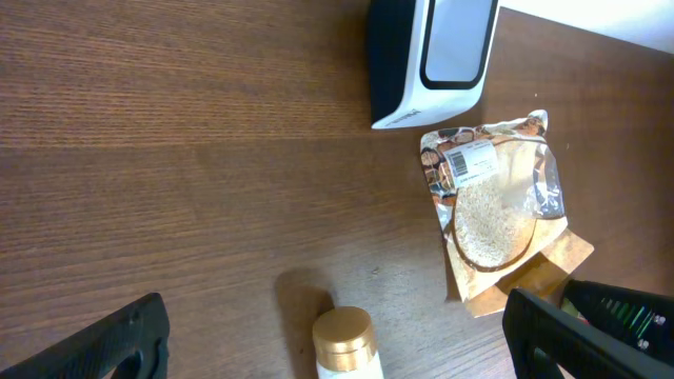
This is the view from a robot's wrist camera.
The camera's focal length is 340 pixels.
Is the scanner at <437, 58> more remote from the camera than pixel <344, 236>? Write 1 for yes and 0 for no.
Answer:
0
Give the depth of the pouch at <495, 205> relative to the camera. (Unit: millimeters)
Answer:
355
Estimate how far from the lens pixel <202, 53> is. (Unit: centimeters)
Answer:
23.7
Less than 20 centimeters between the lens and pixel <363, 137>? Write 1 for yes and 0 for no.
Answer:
0
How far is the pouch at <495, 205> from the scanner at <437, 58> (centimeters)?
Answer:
17.6
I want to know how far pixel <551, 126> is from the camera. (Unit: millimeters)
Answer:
476
